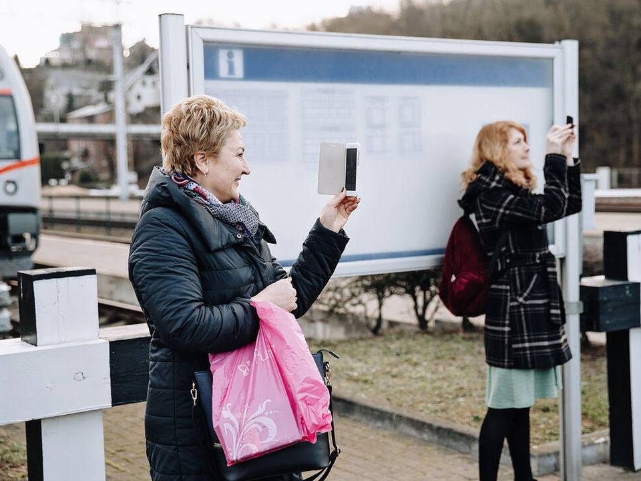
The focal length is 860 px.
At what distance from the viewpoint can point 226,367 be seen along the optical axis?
7.71ft

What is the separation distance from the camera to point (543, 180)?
14.1ft

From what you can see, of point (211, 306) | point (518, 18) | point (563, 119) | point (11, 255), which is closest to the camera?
point (211, 306)

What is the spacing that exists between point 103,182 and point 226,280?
7566 cm

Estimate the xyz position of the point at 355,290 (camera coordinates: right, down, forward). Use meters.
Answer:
(0.33, 0.48, 8.17)

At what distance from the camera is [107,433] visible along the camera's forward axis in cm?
562

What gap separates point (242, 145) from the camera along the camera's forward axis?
2.49 m

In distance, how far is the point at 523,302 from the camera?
377 centimetres

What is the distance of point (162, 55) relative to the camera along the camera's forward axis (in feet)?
10.5

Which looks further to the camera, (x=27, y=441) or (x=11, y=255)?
(x=11, y=255)

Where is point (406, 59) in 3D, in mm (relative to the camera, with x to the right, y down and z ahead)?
(382, -798, 3803)

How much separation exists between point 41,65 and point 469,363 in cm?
7078

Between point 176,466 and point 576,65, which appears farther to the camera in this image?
point 576,65

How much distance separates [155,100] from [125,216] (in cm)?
4887

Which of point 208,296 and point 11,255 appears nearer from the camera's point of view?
point 208,296

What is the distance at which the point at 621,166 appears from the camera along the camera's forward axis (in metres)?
51.4

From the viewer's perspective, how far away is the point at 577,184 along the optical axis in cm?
377

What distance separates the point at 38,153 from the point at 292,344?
12.9 meters

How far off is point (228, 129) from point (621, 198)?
95.9 ft

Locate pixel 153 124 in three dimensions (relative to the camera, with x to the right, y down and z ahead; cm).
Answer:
(-1329, -921, 6852)

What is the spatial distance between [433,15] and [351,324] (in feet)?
183

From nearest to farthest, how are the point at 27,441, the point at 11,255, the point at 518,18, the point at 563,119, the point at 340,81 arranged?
the point at 27,441, the point at 340,81, the point at 563,119, the point at 11,255, the point at 518,18

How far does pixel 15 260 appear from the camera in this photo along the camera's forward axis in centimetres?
1349
